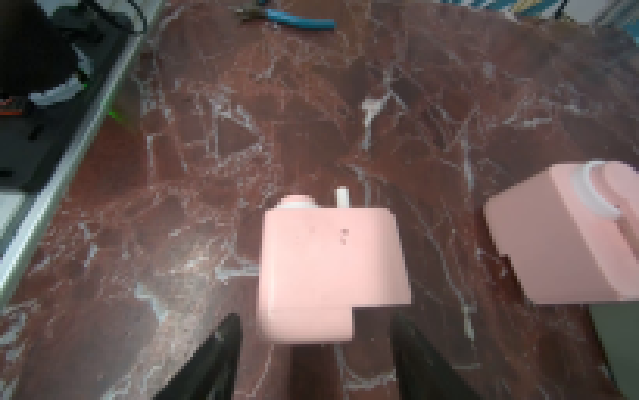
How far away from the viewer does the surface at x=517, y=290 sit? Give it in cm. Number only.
17.6
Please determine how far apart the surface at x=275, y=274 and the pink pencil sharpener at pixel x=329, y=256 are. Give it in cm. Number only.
2.8
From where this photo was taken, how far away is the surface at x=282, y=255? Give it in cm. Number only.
11.5
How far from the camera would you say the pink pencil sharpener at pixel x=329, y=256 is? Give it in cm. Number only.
11.6
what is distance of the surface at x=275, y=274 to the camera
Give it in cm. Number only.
11.1
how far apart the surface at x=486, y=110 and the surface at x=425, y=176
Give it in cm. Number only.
12.8
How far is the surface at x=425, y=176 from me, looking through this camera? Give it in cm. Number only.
21.1
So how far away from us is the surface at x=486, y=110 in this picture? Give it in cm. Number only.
25.7
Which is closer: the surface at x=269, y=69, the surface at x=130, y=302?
surface at x=130, y=302
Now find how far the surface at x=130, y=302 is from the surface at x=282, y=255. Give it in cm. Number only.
11.4
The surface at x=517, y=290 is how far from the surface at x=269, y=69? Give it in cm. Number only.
29.7
